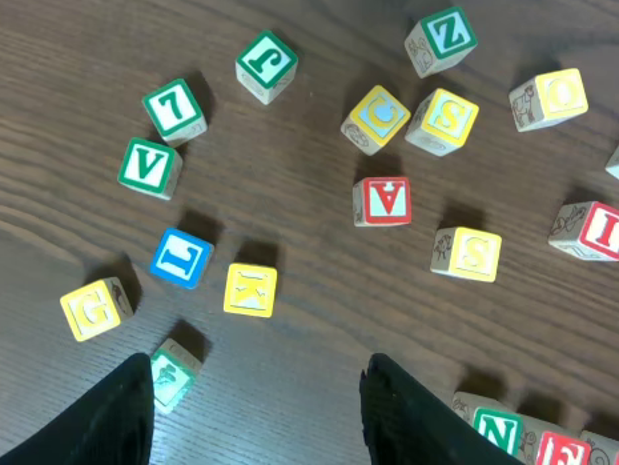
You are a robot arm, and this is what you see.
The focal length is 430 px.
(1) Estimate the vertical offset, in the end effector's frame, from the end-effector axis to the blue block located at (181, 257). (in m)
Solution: down 0.063
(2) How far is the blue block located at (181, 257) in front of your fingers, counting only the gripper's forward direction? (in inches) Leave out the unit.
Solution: 6.3
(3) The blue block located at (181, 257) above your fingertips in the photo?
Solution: yes
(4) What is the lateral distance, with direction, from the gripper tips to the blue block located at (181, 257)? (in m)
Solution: left 0.045
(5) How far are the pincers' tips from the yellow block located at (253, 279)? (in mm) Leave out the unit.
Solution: 171
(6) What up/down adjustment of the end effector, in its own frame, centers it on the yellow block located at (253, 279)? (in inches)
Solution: down 2.9
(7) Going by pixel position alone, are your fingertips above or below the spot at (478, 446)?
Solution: above
